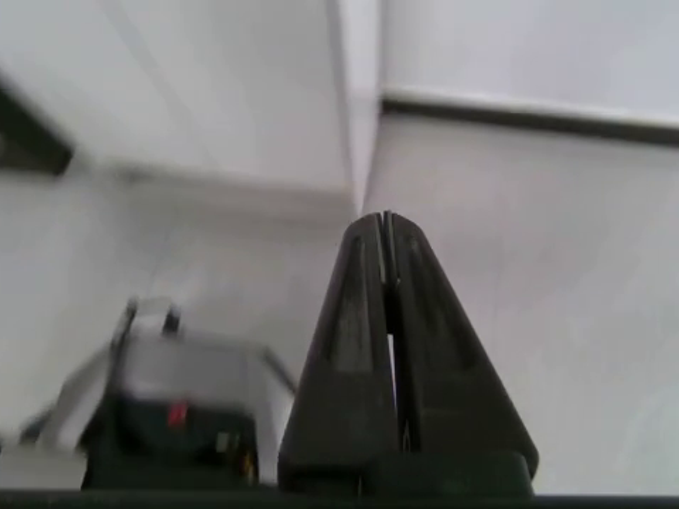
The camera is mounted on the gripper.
Would the spot at 576,40 be farther from the viewpoint than the spot at 72,248? (yes/no)
No
Please report the distance between the lens and the spot at 75,195. In metres, please. Leave out the unit.
1.176
How far does the camera sit from the spot at 234,224 (metres)? Leave out the unit.
1.104
Length of the straight line joining the spot at 60,192 and the spot at 75,195 (metres)? Leave out the unit.
0.045
Calculate the distance from the spot at 427,221 to the spot at 72,248. In metres, please. Leave out the unit.
0.856
Depth reading at the spot at 427,221 (metres)? Leave out the unit.
1.039
From this vantage point, how far off is the spot at 26,345 (metres)? Leave out the unit.
1.091
